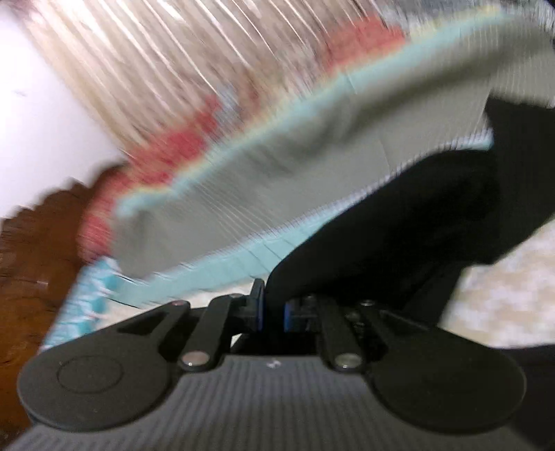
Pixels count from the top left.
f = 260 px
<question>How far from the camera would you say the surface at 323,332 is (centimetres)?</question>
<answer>Looks like 6.9 centimetres.</answer>
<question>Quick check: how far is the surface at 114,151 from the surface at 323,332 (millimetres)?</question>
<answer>Approximately 1760 millimetres.</answer>
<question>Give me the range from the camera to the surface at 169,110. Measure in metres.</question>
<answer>Depth: 1.116 metres.</answer>
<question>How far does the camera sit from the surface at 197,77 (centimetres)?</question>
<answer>99.1 centimetres or so.</answer>
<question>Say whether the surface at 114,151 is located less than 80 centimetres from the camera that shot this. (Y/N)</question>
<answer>N</answer>
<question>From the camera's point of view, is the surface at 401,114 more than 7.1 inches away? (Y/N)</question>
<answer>Y</answer>
